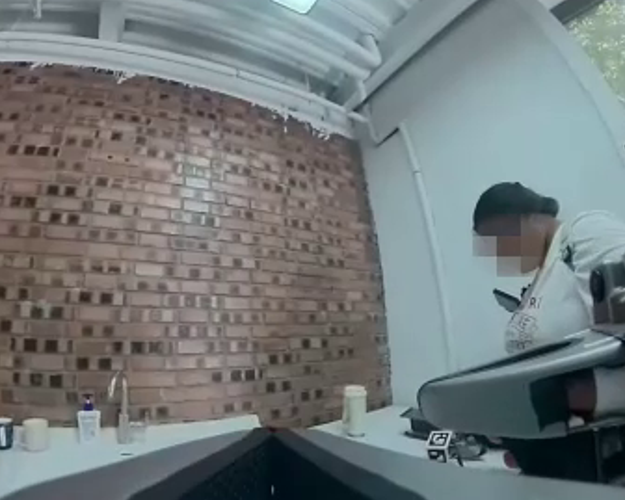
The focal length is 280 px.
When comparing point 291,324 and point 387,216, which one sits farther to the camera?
point 387,216

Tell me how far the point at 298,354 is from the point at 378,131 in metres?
1.533

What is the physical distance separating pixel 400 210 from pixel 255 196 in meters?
0.860

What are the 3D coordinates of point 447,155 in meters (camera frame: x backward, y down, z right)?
(-1.458, -0.515, 0.719)

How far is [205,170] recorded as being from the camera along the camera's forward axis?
4.056 feet

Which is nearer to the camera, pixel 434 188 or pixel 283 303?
pixel 283 303

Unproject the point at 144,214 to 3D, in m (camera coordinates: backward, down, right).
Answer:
(-1.007, -0.160, -0.662)

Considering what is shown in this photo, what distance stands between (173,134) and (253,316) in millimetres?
924

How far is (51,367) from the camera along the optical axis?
2.104 ft

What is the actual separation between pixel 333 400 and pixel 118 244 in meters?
1.197

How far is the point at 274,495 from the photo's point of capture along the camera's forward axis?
0.280ft

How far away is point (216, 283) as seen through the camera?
1102mm

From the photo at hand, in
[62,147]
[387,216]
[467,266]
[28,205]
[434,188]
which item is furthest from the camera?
[387,216]

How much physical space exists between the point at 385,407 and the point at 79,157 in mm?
1907

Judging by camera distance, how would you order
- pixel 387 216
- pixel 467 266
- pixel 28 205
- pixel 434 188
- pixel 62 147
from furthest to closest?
pixel 387 216 > pixel 434 188 > pixel 467 266 > pixel 62 147 > pixel 28 205

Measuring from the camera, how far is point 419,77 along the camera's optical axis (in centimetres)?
163.7

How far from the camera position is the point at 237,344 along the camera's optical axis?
1070 mm

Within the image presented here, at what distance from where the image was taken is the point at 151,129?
1132 millimetres

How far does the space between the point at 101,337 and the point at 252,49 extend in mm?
1849

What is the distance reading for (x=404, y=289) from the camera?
1.582 metres

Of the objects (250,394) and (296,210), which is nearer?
(250,394)

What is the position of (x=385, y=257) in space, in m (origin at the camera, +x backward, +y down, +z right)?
(-1.722, 0.040, 0.449)

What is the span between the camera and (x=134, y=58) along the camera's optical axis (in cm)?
111.8
